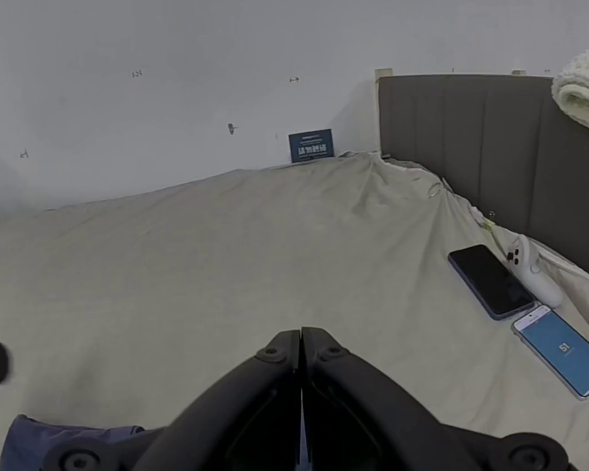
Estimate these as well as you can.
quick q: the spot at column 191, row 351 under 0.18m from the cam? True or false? false
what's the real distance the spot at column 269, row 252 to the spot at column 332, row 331 They're about 241mm apart.
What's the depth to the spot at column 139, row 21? It's about 920mm away.
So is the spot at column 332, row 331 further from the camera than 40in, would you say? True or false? false
